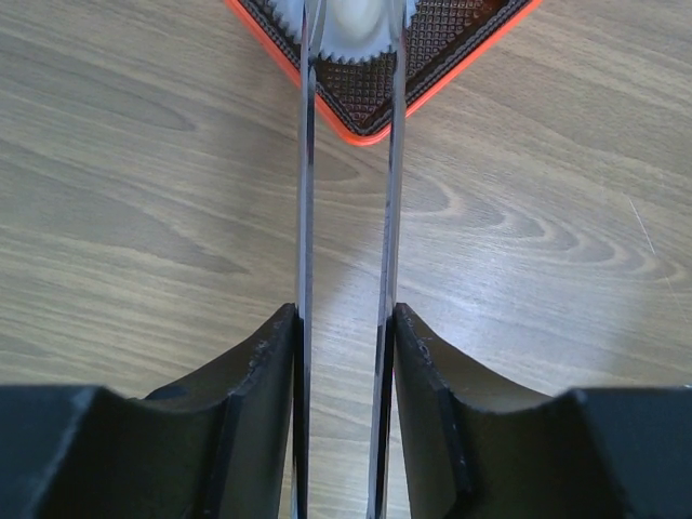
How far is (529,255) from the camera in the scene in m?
0.263

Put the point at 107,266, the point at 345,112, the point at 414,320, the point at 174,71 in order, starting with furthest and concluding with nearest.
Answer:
the point at 107,266
the point at 174,71
the point at 345,112
the point at 414,320

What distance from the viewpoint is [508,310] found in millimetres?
273

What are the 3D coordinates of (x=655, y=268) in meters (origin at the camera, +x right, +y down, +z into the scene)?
(0.197, 0.004, 0.269)

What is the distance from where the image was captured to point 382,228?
0.254m

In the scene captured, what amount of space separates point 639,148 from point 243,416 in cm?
27.7

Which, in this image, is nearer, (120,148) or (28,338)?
(120,148)

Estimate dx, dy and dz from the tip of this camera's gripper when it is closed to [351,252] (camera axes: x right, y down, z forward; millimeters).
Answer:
(3, -24, 108)

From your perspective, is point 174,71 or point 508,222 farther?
point 508,222

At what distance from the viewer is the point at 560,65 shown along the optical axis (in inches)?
9.24

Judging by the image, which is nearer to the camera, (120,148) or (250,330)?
(120,148)

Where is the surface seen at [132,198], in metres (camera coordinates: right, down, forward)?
(-0.126, -0.037, 0.244)

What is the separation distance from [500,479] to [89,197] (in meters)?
0.264

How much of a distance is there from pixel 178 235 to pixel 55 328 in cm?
10.2

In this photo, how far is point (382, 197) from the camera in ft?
0.820

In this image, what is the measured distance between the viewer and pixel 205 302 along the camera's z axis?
0.860 ft

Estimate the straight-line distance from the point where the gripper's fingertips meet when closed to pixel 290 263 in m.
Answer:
0.115

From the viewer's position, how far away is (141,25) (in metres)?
0.221

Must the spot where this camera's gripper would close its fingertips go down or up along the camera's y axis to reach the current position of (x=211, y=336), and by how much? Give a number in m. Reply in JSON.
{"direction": "down", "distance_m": 0.029}

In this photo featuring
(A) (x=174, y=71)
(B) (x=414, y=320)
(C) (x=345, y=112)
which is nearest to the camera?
(B) (x=414, y=320)

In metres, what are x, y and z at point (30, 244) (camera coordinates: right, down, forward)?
(-0.189, -0.011, 0.248)

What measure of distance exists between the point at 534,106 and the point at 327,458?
0.867ft

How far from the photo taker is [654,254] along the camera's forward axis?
0.267 meters

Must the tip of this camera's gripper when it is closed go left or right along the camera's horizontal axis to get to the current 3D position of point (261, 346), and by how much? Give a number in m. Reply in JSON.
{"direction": "left", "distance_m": 0.020}

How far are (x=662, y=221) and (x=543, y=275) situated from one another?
3.15 inches

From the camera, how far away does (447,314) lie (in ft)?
0.890

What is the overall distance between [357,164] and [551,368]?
189 mm
